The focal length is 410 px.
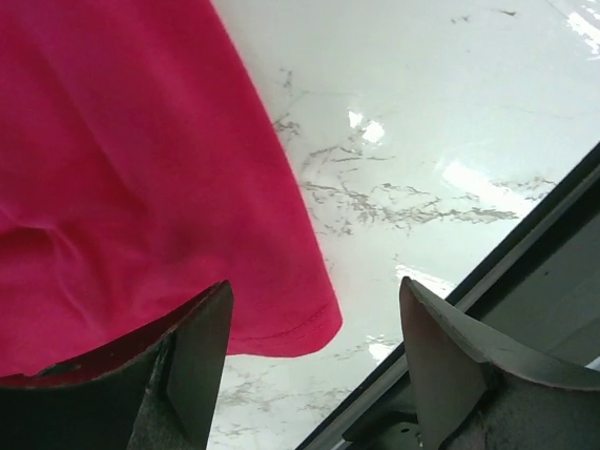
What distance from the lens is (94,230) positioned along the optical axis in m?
0.167

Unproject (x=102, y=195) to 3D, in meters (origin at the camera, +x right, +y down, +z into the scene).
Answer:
(-0.075, -0.011, 0.160)

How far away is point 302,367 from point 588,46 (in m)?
0.213

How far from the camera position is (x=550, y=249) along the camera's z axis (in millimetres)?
212

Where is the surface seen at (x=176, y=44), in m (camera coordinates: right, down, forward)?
(-0.039, -0.056, 0.131)

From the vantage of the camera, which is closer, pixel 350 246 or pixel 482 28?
pixel 482 28

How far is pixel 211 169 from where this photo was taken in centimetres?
15.4

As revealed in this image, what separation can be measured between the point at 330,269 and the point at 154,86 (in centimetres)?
11.3

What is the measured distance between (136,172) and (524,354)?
0.137 meters

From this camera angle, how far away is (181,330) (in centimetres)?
9.7

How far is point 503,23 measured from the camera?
0.460 ft

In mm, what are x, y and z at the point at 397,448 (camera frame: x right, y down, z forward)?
(77, 176, 314)

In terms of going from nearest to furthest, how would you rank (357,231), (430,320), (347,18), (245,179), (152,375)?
(152,375) < (430,320) < (347,18) < (245,179) < (357,231)

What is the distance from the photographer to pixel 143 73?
133 mm

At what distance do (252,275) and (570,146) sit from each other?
15.0 cm

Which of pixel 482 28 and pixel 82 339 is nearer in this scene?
pixel 482 28

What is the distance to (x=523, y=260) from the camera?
0.216 m

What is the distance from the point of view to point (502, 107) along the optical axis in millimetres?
159

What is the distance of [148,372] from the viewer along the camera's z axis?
78 mm

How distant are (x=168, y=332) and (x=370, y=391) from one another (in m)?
0.219

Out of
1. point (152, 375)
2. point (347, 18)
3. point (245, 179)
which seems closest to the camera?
point (152, 375)

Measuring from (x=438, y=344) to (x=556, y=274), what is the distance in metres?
0.161

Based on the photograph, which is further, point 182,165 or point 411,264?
point 411,264
